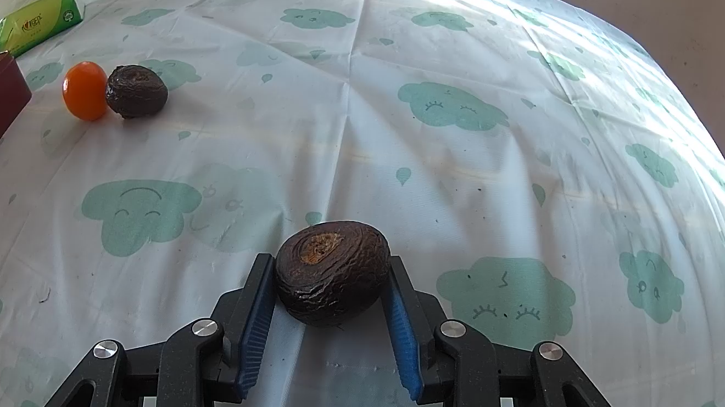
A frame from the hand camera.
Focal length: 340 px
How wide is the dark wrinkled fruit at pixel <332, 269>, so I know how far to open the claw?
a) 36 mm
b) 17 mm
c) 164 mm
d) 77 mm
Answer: a
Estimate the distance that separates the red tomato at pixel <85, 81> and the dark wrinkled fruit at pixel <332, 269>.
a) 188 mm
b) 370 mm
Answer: a
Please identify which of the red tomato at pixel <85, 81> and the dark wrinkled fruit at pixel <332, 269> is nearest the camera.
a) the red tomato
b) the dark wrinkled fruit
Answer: b
